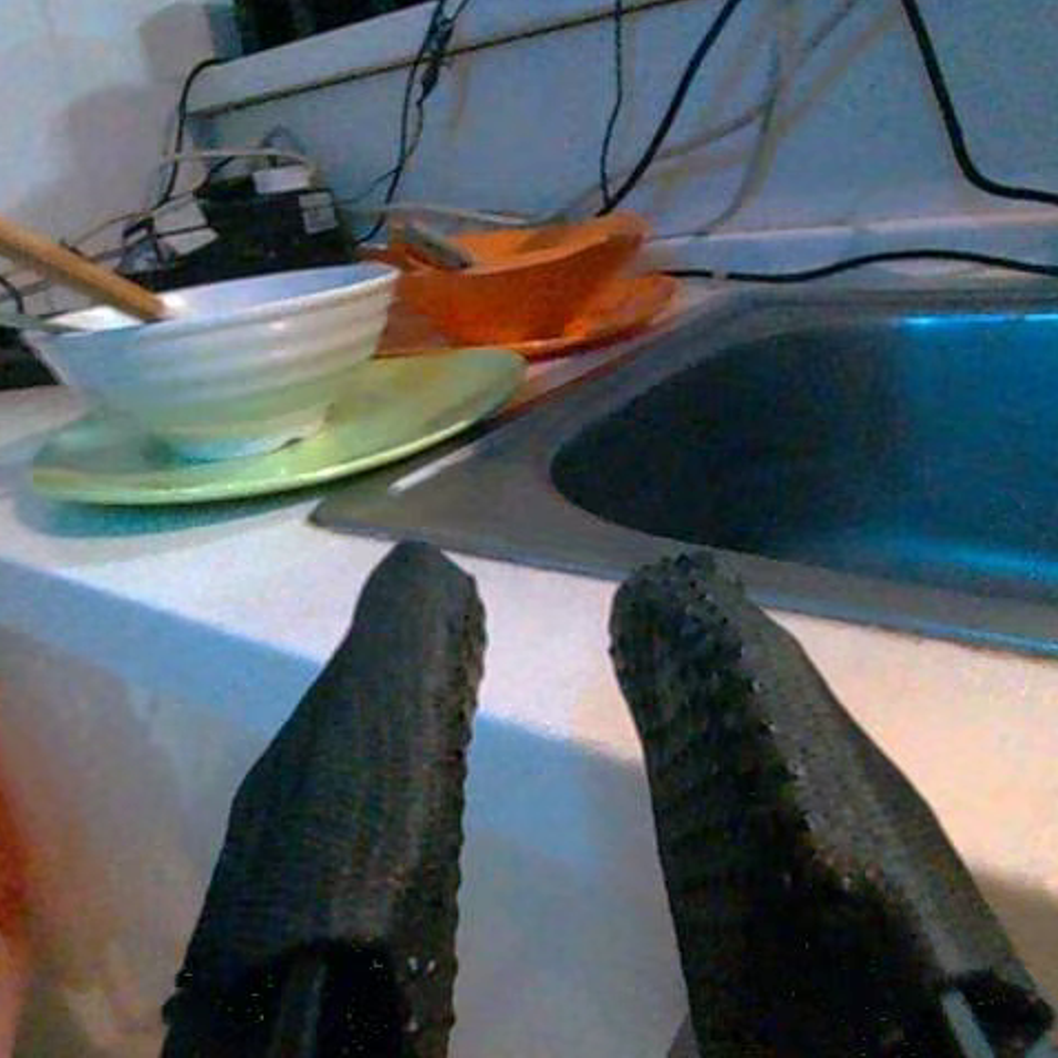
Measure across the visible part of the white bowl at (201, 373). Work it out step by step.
Actual span ≈ 12.1 cm
Edge pixels: (84, 393), (374, 345)
Span in pixels = √((374 - 84)² + (393 - 345)²) = 294 px
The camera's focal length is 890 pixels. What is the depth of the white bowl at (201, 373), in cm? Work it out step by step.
Depth = focal length · actual span / span in pixels = 890 · 12.1 / 294 = 36.6 cm
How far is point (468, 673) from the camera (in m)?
0.086
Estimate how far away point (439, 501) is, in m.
0.320
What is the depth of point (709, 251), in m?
0.671
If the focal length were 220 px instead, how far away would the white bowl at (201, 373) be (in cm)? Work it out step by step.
Depth = focal length · actual span / span in pixels = 220 · 12.1 / 294 = 9.1 cm
